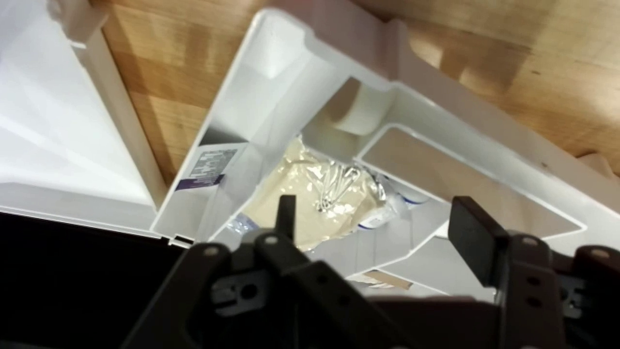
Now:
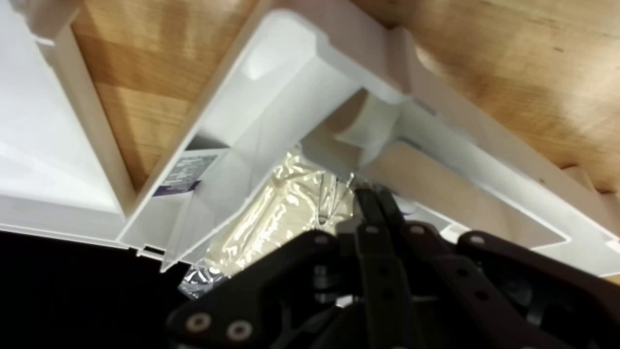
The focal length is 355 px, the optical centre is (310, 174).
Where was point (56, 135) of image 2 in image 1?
[92, 135]
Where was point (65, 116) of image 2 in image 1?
[100, 119]
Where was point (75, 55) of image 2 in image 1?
[113, 68]
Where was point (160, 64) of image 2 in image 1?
[185, 77]
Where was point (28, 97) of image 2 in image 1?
[70, 101]
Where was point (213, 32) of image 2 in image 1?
[231, 51]
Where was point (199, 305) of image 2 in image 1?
on the gripper
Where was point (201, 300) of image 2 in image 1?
on the gripper
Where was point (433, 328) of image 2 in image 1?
on the gripper
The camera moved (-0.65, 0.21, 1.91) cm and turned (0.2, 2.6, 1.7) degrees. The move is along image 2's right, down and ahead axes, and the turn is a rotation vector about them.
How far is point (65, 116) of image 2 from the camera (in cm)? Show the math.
In image 1: (100, 119)
Lens distortion: small
With the camera's turn undone = (100, 119) rotated by (-0.2, -2.6, -1.7) degrees = (76, 125)
Disparity in x = 76 - 65 = 11 px
Pixels from centre = 76 - 310 = -234 px
Depth = (focal length × move right - pixels from centre × move ahead) / disparity = (355 × (-0.65) - (-234) × 1.91) / 11 = (-230.75 - (-446.94)) / 11 = 216.19 / 11 = 19.7 cm
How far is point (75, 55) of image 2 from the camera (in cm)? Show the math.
In image 1: (113, 68)
Lens distortion: small
With the camera's turn undone = (113, 68) rotated by (-0.2, -2.6, -1.7) degrees = (88, 73)
Disparity in y = 73 - 55 = 18 px
Pixels from centre = 73 - 174 = -101 px
Depth = (focal length × move down - pixels from centre × move ahead) / disparity = (355 × 0.21 - (-101) × 1.91) / 18 = (74.55 - (-192.91)) / 18 = 267.46 / 18 = 14.9 cm
